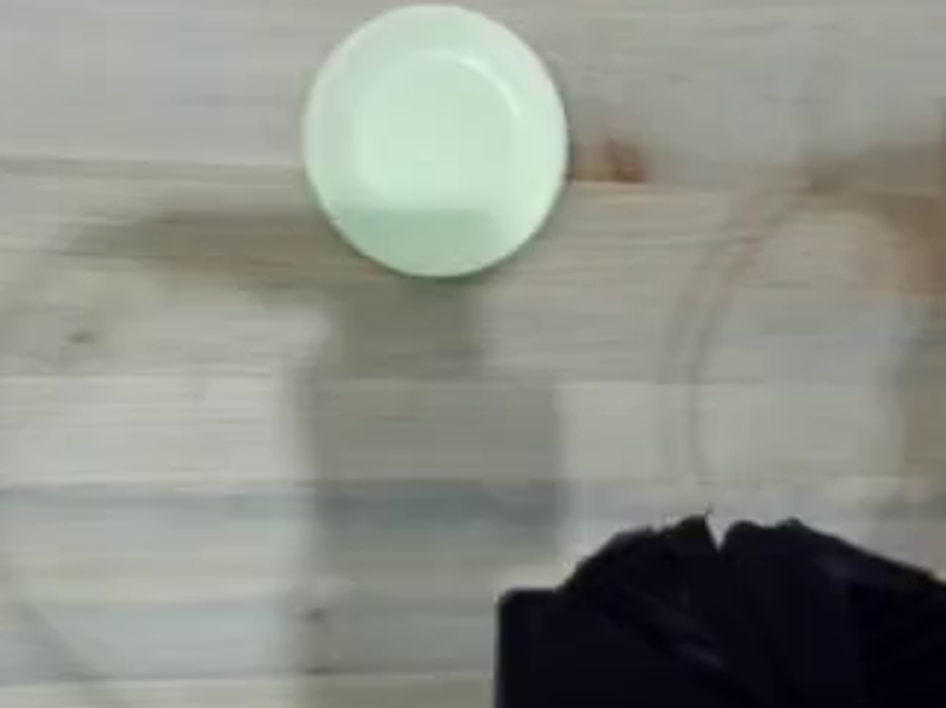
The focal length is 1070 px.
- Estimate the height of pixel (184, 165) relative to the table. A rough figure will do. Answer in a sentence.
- Its height is 0 centimeters.
